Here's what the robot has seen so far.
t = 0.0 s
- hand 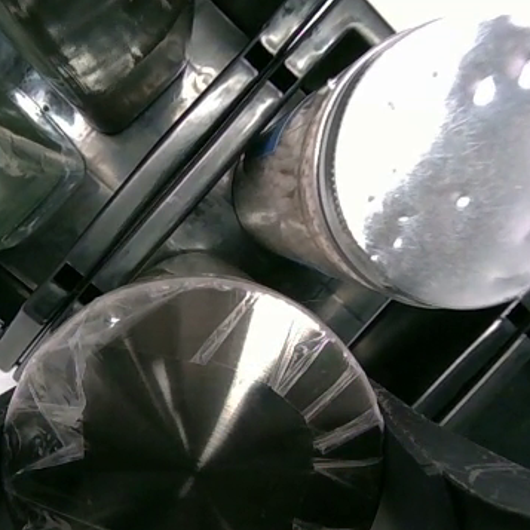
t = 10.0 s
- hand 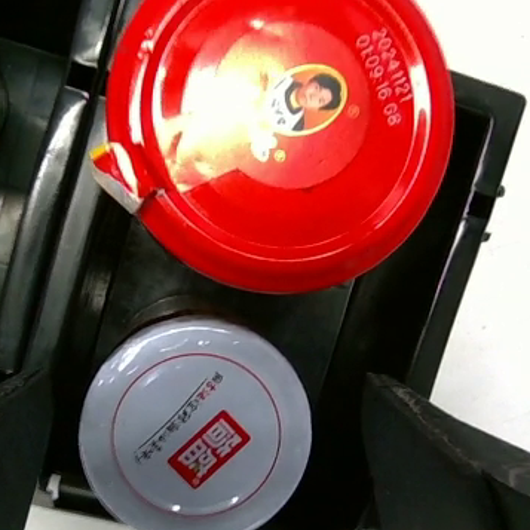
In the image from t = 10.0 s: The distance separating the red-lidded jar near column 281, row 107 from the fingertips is 2.9 inches.
